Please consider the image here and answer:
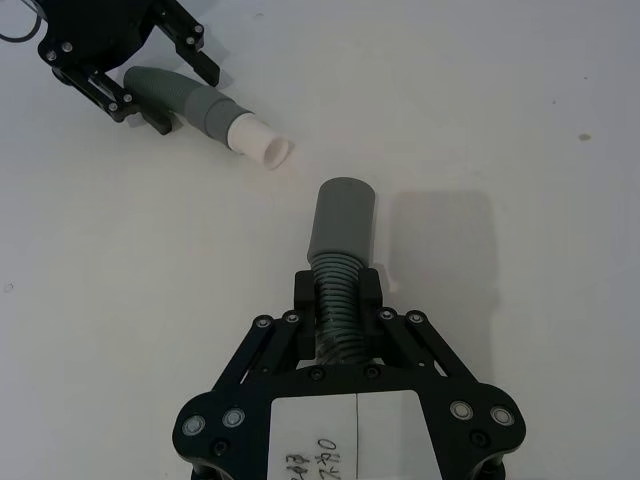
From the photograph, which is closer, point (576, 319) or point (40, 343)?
point (576, 319)

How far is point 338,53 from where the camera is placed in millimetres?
250

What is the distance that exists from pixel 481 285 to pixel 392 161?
3.05 inches

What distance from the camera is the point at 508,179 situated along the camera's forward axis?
0.18 metres

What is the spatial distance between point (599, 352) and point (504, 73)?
0.494 ft

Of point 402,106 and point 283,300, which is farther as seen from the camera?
point 402,106

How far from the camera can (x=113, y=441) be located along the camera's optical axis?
0.17 meters

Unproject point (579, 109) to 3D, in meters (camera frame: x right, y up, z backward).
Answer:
(0.128, 0.065, -0.194)

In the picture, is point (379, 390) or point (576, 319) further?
point (576, 319)

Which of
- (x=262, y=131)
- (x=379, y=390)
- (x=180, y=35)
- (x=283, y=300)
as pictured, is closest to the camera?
(x=379, y=390)

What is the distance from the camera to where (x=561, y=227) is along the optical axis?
0.555 feet

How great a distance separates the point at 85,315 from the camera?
0.20 metres

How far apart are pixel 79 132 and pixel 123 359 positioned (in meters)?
0.17

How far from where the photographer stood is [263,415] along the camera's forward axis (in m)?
0.11

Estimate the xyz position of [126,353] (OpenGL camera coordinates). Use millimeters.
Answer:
(-94, -54, -186)

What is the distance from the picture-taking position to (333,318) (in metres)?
0.16

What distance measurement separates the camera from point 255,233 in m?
0.20

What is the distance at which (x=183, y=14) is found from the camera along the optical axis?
24.3cm

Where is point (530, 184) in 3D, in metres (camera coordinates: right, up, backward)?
(0.097, 0.026, -0.181)

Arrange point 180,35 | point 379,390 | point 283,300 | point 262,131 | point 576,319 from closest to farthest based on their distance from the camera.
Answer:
point 379,390, point 576,319, point 283,300, point 262,131, point 180,35

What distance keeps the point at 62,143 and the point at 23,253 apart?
85mm

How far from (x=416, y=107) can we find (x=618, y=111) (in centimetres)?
9.6

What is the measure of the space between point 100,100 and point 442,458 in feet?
0.83
